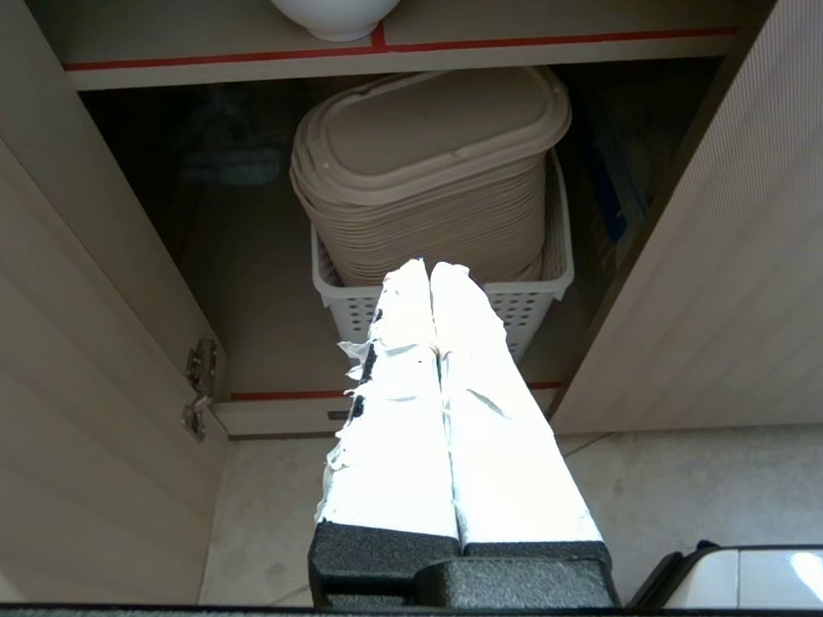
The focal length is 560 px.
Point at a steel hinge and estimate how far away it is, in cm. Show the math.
Location: (202, 354)
Endpoints: (195, 437), (203, 340)
Apparent size = √((203 − 195)² + (437 − 340)²) = 97 px
Actual size ≈ 10.8 cm
Distance from the camera = focal length × actual size / apparent size = 560 × 10.8 / 97 = 62.4 cm
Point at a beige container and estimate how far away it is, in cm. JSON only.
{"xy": [417, 173], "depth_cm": 45.8}
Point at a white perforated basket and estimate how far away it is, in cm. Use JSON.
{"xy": [520, 300], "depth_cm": 56.0}
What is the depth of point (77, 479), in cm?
39.2
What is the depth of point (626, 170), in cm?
58.3
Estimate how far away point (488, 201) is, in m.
0.50
